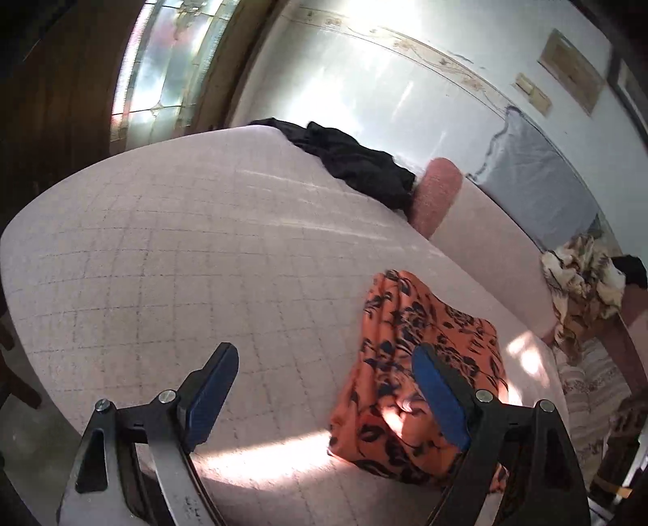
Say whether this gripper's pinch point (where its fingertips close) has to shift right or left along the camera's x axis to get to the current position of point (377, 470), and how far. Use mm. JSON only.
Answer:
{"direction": "right", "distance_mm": 41}

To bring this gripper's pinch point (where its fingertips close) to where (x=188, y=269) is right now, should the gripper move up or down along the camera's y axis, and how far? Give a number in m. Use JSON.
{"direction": "up", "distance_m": 0.043}

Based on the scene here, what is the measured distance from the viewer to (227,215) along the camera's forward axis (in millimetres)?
301

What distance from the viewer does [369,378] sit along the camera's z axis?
0.192 m

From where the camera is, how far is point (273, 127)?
627 millimetres

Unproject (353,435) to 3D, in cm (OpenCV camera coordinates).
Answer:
(2.2, 11.3, 15.2)

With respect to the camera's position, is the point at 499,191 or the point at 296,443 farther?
the point at 499,191

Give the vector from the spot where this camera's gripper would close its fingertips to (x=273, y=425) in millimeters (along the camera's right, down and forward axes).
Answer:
(-37, 74, 27)

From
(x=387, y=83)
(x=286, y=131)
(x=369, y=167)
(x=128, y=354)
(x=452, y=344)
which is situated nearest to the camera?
(x=128, y=354)

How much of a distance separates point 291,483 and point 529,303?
2.811 feet

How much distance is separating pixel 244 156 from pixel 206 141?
104 millimetres

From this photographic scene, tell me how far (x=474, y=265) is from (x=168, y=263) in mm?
731

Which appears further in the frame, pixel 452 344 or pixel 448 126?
pixel 448 126

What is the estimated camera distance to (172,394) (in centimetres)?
6.7

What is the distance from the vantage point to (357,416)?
0.163 metres

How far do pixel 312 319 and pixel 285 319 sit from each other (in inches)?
1.21

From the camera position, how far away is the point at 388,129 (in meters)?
0.806

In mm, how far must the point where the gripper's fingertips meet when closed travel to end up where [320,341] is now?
107

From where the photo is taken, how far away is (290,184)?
447 mm

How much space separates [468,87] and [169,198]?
3.274 ft

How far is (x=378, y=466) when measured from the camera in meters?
0.144

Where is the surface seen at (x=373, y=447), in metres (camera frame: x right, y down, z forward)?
(0.037, 0.126, 0.151)

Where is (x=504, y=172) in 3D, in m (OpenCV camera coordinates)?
(0.594, -0.347, 0.603)

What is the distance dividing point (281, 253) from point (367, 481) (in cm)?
26.0

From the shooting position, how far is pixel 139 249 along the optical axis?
0.652 ft

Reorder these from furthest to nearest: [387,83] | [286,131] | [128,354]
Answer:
[387,83] → [286,131] → [128,354]

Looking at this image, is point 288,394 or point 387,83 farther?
point 387,83
